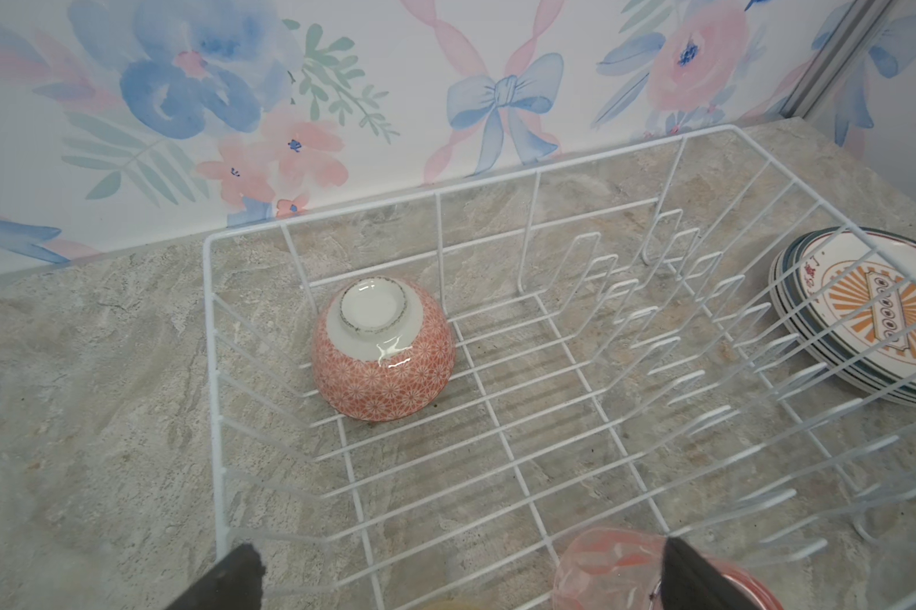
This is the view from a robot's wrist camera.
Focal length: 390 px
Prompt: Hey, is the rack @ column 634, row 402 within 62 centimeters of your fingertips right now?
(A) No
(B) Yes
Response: (B)

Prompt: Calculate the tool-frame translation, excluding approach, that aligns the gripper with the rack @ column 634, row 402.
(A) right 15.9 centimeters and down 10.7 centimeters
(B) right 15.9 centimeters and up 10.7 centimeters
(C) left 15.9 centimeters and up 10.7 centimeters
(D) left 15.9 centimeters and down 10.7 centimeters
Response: (A)

